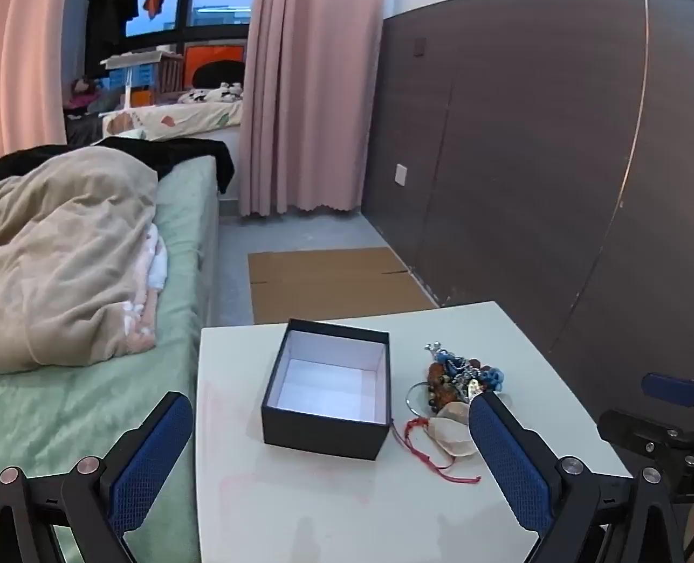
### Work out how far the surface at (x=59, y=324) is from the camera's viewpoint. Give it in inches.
Around 10.4 in.

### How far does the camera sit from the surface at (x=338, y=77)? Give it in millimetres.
Approximately 1422 mm.

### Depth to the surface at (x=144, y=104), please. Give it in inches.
Maybe 57.1 in.

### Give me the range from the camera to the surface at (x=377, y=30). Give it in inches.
The surface at (x=377, y=30) sits about 52.8 in away.

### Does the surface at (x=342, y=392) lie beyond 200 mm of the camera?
Yes

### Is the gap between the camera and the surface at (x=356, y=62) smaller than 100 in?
Yes

